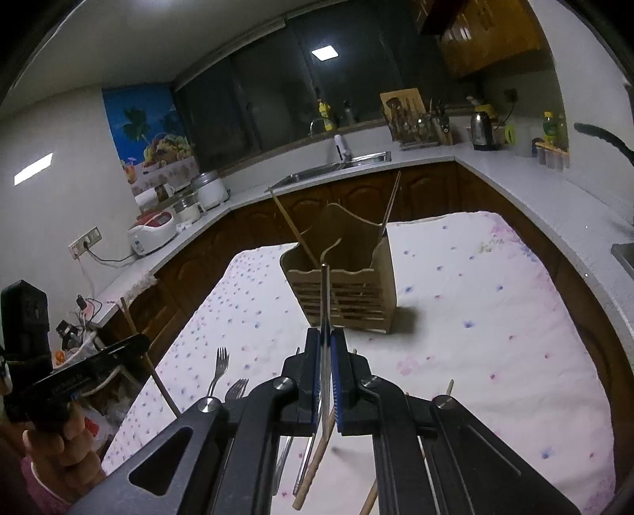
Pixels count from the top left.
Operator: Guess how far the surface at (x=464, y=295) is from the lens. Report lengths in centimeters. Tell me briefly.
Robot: Somewhere near 34.9cm.
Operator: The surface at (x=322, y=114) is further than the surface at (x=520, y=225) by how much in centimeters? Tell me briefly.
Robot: The surface at (x=322, y=114) is farther by 116.6cm.
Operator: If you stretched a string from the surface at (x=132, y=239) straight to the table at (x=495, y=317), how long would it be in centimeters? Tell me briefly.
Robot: I get 173.4cm.
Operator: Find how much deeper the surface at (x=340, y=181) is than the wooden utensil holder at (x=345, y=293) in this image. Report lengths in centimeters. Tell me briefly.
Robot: Roughly 94.7cm.
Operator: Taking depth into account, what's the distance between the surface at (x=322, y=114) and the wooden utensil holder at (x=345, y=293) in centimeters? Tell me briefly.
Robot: Approximately 181.7cm.
